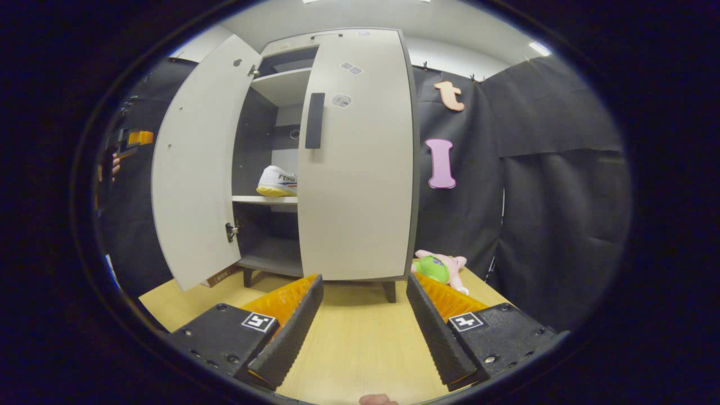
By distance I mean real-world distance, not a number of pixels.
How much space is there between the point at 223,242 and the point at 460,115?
128.6cm

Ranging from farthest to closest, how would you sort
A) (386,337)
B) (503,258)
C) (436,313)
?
(503,258) → (386,337) → (436,313)

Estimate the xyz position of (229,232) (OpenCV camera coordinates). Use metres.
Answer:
(-0.342, 0.075, 0.371)

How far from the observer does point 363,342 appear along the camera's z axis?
10.78 inches

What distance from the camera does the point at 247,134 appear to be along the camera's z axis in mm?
452

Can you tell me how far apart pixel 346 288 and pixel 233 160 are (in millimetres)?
542

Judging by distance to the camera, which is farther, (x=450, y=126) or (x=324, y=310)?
(x=450, y=126)

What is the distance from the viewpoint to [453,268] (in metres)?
0.526

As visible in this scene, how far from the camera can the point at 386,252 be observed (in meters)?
0.405

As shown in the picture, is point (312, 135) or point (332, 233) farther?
point (332, 233)

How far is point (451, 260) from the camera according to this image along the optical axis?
0.564 meters

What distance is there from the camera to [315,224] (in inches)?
15.02

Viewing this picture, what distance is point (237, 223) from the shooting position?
1.366 feet

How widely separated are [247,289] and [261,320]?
1.689ft

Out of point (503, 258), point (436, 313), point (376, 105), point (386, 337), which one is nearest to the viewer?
point (436, 313)

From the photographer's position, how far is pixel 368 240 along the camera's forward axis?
398 mm

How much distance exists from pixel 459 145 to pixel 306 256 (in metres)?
0.970

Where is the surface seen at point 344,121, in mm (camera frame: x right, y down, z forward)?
(-38, -209, 352)

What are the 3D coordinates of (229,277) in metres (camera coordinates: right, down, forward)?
(-0.460, 0.281, 0.454)

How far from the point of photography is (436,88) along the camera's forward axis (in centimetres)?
83.7

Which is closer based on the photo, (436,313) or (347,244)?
(436,313)

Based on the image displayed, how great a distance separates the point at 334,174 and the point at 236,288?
501 millimetres

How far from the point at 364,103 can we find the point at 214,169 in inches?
15.64
